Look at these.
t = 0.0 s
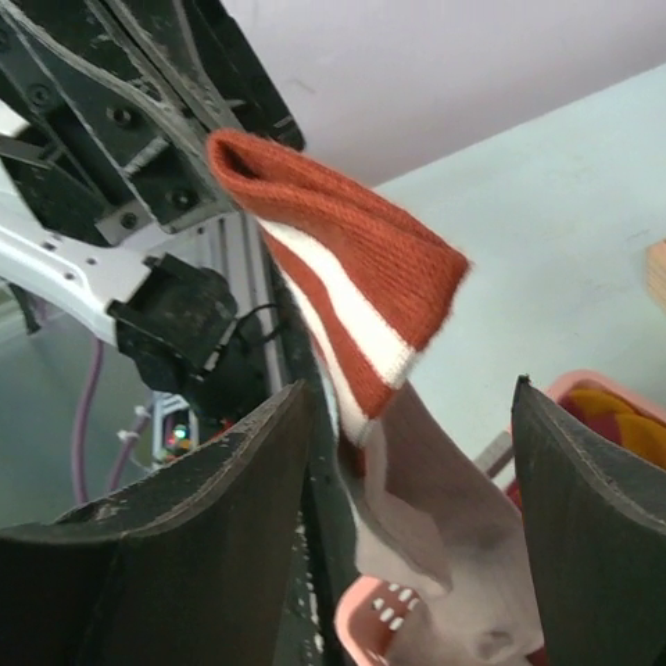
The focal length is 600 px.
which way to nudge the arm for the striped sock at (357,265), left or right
Left
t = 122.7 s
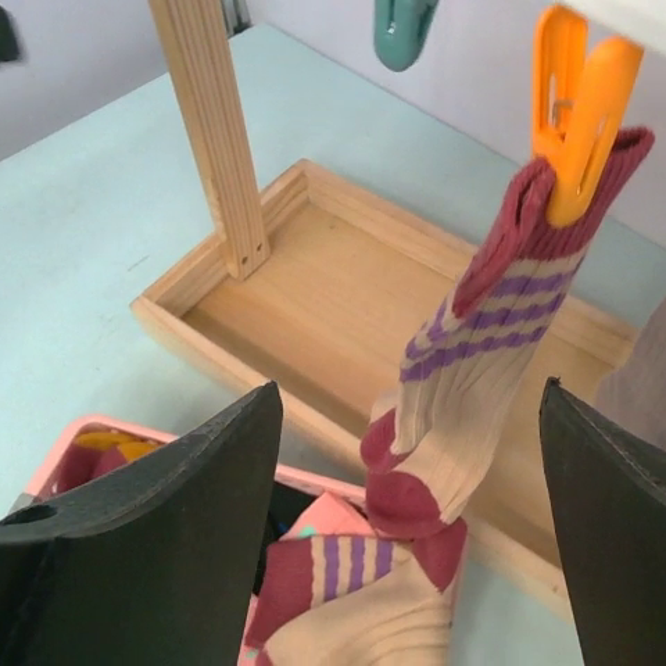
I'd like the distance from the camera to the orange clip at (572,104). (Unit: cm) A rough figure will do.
15 centimetres
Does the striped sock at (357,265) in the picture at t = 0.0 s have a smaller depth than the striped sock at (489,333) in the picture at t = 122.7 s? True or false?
True
